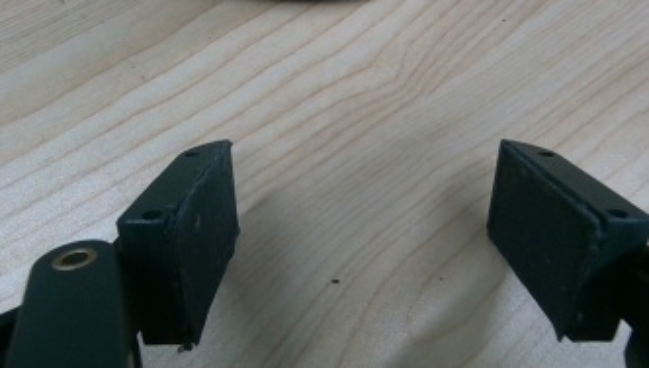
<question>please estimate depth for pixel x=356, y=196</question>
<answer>Depth: 0.110 meters.</answer>
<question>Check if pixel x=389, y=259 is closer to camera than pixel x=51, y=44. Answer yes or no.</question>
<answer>Yes</answer>
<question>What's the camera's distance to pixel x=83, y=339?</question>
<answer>Estimated at 0.052 meters.</answer>
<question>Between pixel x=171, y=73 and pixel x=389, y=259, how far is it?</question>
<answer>It's about 0.084 meters.</answer>
